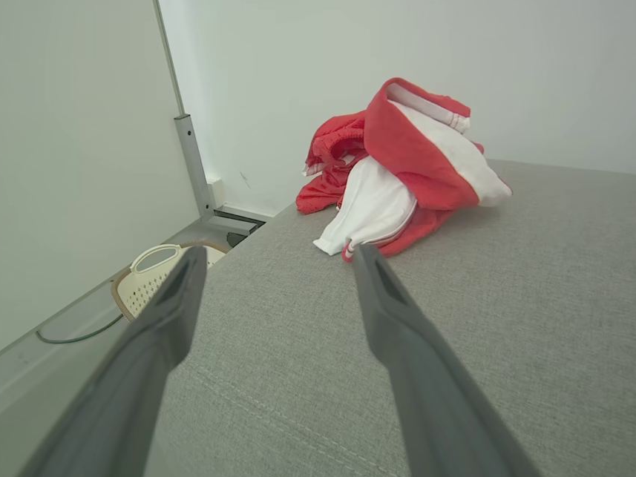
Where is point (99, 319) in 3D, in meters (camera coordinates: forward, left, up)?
(0.860, 0.561, -0.208)

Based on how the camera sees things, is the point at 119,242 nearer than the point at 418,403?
No

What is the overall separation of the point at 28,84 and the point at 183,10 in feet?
1.550

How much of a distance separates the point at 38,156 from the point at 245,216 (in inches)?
23.07

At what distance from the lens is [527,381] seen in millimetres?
242

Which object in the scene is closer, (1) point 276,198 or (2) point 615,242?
(2) point 615,242

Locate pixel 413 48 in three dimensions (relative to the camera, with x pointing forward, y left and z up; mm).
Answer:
(705, -177, 357)

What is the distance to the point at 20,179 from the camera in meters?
0.616

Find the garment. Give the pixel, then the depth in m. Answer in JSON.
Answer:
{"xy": [406, 168], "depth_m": 0.343}

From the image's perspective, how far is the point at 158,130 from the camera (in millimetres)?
863

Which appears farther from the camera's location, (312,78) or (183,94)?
(183,94)

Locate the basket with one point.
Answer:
[156, 271]

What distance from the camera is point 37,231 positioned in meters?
0.660

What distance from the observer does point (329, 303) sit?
31.8 centimetres

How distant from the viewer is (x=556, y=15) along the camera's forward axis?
0.593 meters

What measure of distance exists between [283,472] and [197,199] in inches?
35.32

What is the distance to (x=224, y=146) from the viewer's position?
1.043 m

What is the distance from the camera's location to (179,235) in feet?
3.272

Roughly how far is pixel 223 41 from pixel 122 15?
0.795 ft
